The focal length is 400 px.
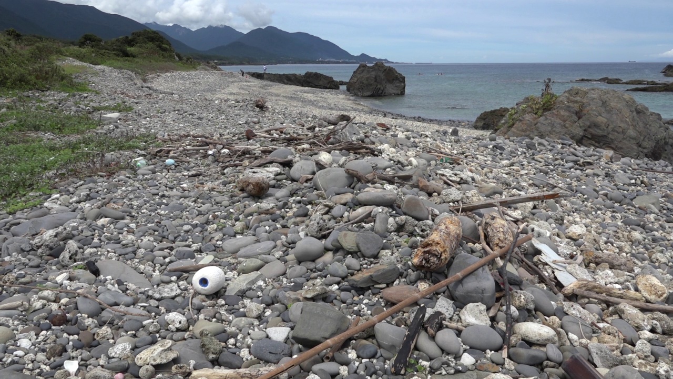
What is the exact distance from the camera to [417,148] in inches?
301

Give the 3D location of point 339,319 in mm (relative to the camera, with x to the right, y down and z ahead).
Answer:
(25, 951, 2926)

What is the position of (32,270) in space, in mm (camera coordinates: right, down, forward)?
(-2827, 750, 3721)

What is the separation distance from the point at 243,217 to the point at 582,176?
6777mm

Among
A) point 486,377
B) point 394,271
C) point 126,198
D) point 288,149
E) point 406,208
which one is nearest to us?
point 486,377

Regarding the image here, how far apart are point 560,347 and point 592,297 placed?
91cm

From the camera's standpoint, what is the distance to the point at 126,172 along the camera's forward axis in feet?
21.0

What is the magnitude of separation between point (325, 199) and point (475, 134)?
11013 mm

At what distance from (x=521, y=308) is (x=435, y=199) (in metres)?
1.93

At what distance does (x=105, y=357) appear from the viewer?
2.72 metres

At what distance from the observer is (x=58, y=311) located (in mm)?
3092

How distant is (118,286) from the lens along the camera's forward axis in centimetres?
351

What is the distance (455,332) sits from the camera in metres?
2.93

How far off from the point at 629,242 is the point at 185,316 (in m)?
5.44

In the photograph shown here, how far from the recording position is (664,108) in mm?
30781

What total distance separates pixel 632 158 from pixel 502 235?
970cm

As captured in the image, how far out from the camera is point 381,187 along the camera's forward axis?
4832mm

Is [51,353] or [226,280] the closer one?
[51,353]

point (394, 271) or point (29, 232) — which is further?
point (29, 232)

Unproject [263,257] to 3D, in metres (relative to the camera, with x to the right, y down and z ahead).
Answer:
(-0.72, 0.67, 3.96)

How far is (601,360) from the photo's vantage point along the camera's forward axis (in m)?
2.84

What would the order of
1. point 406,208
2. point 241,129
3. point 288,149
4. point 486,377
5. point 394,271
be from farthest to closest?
point 241,129
point 288,149
point 406,208
point 394,271
point 486,377

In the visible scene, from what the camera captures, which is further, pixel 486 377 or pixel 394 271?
pixel 394 271
